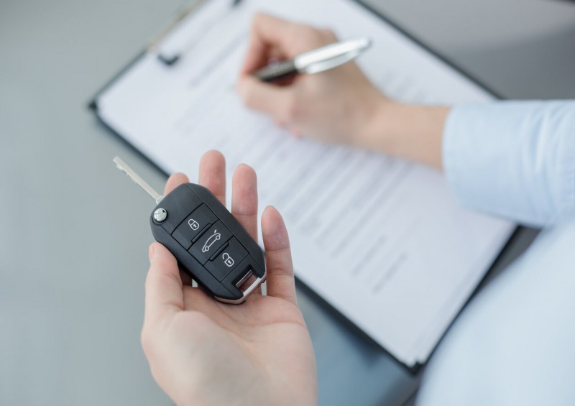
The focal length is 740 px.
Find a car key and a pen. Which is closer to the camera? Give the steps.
Car key: at (205, 240), depth ≈ 40.5 cm
Pen: at (315, 60), depth ≈ 52.0 cm
Comparison: 40.5 < 52.0
Answer: car key
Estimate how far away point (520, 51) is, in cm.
58.2
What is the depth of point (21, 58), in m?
0.555
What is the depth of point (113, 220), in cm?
51.3
